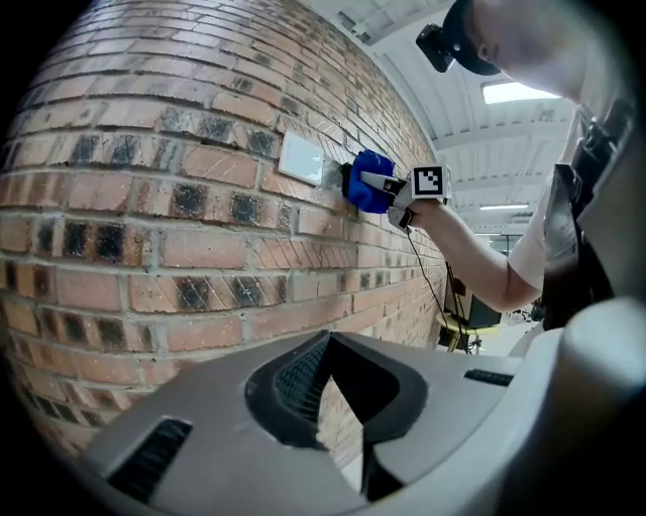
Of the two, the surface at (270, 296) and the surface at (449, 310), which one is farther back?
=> surface at (449, 310)
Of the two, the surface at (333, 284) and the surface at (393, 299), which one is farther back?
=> surface at (393, 299)
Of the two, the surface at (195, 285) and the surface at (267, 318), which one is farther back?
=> surface at (267, 318)
